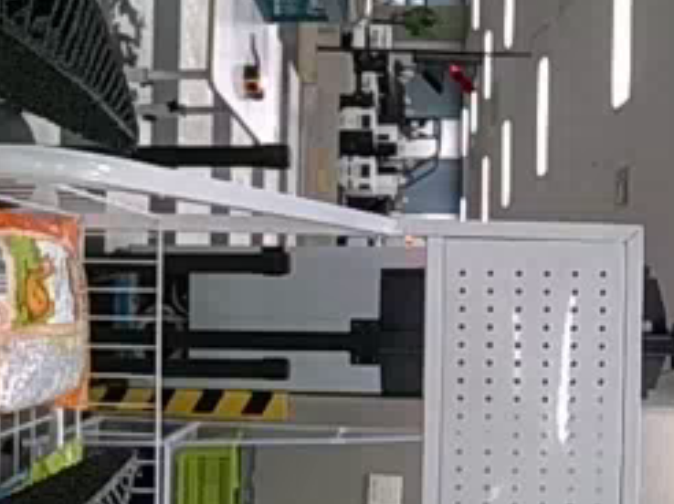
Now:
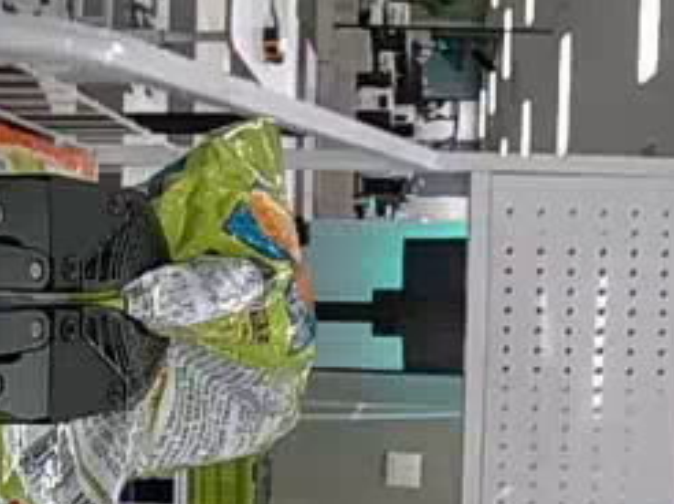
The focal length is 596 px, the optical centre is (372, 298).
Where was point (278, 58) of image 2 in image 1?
[258, 94]
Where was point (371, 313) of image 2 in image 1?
[349, 343]
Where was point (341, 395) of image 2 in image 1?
[321, 419]
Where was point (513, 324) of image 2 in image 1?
[467, 374]
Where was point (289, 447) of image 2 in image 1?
[271, 472]
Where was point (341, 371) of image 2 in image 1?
[319, 395]
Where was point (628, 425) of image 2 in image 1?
[572, 467]
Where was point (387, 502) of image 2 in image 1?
out of view
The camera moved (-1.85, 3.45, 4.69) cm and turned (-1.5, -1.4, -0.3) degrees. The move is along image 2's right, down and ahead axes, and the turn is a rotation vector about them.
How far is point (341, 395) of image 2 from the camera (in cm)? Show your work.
Match in image 1: (321, 419)
Lens distortion: small
Without the rotation = (321, 419) rotated by (1.5, 1.4, 0.3) degrees = (335, 402)
Parallax in y = 402 - 395 = 7 px, too small to triangulate
Depth ~ 222.2 cm
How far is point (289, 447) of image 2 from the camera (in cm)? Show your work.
Match in image 1: (271, 472)
Lens distortion: small
Without the rotation = (271, 472) rotated by (1.5, 1.4, 0.3) degrees = (286, 454)
Parallax in y = 454 - 447 = 7 px, too small to triangulate
Depth ~ 222.7 cm
